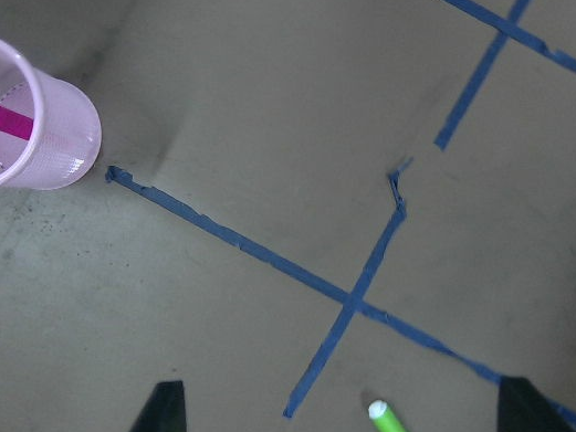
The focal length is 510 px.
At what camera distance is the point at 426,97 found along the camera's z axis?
0.38 meters

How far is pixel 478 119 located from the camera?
1.253 ft

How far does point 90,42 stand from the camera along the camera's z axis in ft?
1.26

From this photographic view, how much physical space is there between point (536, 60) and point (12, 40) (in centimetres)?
39.4

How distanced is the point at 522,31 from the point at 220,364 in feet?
1.12

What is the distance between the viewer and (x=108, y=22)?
0.38 m

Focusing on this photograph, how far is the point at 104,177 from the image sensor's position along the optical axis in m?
0.39

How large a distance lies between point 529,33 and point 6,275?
0.43m

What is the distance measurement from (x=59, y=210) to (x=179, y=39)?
6.18 inches

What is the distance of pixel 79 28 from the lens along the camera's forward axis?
38.3 cm

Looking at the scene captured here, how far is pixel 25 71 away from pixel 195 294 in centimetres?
19.0

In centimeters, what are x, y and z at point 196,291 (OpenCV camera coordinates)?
(-6.9, 5.7, 39.0)

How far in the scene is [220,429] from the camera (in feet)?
1.29

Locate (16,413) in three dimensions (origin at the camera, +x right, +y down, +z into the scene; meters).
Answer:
(-0.205, 0.149, 0.395)

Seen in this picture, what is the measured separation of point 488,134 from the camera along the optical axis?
0.38m

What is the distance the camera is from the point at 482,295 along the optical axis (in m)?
0.39

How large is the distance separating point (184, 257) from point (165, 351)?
73 mm

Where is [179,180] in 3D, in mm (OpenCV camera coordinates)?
(-81, -27, 387)
